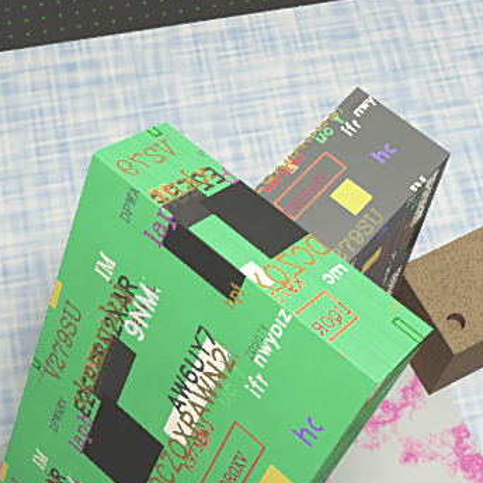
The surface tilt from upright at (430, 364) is 0 degrees.
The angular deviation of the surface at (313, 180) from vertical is 90 degrees.
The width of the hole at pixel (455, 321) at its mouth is 1cm.
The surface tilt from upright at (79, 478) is 30 degrees.
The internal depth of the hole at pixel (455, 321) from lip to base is 1cm.
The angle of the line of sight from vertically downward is 27 degrees.
